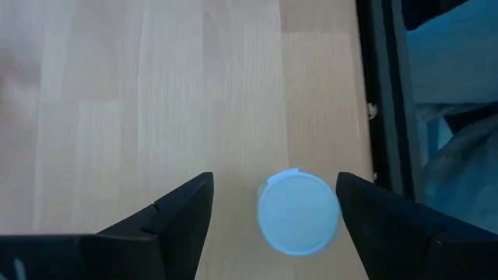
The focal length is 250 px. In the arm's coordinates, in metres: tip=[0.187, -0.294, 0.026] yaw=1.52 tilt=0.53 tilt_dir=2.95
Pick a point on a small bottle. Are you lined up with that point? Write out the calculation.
Small bottle: pixel (299, 213)
Where the gripper would land: (274, 186)
Offset right in the image: about 0.002 m
Offset up in the image: about -0.009 m
Image right, in the arm's axes = (cos(yaw), sin(yaw)) = (cos(1.52), sin(1.52)) = (0.051, 0.999)
Image up, in the arm's axes = (-sin(yaw), cos(yaw)) = (-0.999, 0.051)
Move = offset right * image right + offset up * image up = 0.002 * (0.051, 0.999) + (-0.009) * (-0.999, 0.051) = (0.009, 0.002) m
Target = tip + move = (0.187, -0.294) + (0.009, 0.002) = (0.196, -0.292) m
Length of the move = sqrt(0.009^2 + 0.002^2) = 0.009 m
Lined up (within 0.02 m)? 0.009 < 0.02, so yes
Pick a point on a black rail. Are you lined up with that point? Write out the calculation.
Black rail: pixel (387, 92)
Where the gripper would land: (274, 186)
Offset right in the image: about 0.072 m
Offset up in the image: about 0.054 m
Image right, in the arm's axes = (cos(yaw), sin(yaw)) = (cos(1.52), sin(1.52)) = (0.051, 0.999)
Image up, in the arm's axes = (-sin(yaw), cos(yaw)) = (-0.999, 0.051)
Move = offset right * image right + offset up * image up = 0.072 * (0.051, 0.999) + 0.054 * (-0.999, 0.051) = (-0.050, 0.075) m
Target = tip + move = (0.187, -0.294) + (-0.050, 0.075) = (0.137, -0.219) m
Length of the move = sqrt((-0.050)^2 + 0.075^2) = 0.090 m
Lined up (within 0.02 m)? 0.090 >= 0.02, so no
